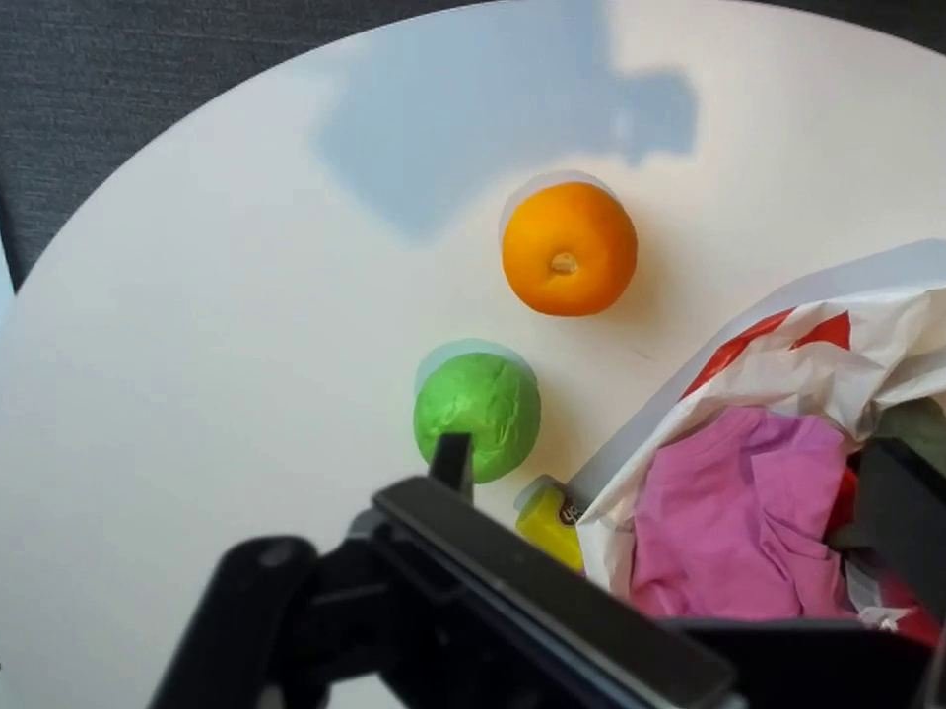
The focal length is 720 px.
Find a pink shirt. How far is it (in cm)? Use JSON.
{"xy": [737, 503], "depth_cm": 44.4}
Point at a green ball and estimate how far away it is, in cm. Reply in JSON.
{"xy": [481, 410], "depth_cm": 41.4}
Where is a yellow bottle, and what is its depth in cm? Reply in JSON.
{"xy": [546, 521], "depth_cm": 48.2}
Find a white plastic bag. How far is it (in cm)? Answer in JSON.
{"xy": [932, 345], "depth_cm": 40.4}
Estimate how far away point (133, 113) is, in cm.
129.3
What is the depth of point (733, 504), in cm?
44.4
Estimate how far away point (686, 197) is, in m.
0.423
